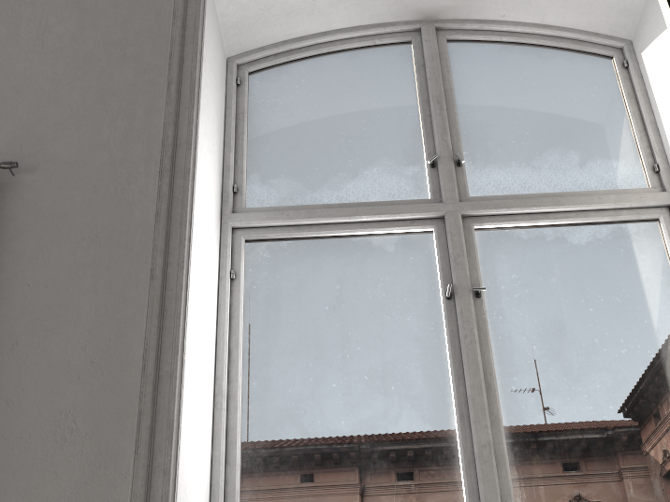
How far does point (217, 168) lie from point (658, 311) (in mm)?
1734

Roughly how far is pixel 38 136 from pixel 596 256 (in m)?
2.04

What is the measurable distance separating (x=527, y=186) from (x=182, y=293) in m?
1.51

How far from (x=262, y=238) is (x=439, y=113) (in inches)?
36.3

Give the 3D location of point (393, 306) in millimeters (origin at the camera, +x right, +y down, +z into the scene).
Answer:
(215, 203, 3033)

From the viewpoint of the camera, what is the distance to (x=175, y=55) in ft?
9.85

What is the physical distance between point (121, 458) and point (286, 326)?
91cm

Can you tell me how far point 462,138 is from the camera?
11.3 feet

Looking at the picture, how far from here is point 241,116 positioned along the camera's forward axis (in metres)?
3.53

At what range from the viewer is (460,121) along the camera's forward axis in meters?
3.50

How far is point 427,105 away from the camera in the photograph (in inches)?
139

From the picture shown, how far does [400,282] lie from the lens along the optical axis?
309 centimetres

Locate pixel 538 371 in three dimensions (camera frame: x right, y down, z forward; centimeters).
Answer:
(71, 42, 287)

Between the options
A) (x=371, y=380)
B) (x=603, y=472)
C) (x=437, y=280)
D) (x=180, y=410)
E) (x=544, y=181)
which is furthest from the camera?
(x=544, y=181)

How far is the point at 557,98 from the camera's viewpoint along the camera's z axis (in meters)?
3.55

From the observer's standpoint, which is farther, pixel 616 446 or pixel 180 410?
pixel 616 446

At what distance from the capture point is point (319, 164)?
341cm

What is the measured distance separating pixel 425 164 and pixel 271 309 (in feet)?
2.92

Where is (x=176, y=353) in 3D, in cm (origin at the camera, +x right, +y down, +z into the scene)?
(-45, 29, 238)

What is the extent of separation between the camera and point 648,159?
3326 mm

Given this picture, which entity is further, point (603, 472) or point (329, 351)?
point (329, 351)

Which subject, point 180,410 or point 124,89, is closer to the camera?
point 180,410

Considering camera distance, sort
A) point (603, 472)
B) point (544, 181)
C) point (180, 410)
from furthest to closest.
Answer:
point (544, 181) → point (603, 472) → point (180, 410)
